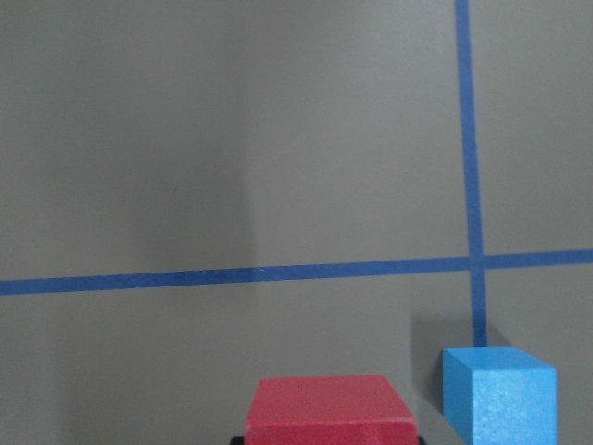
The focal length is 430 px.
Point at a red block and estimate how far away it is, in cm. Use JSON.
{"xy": [348, 410], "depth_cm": 13.5}
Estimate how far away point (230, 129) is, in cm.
29.5
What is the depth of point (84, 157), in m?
0.294
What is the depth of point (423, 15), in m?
0.296
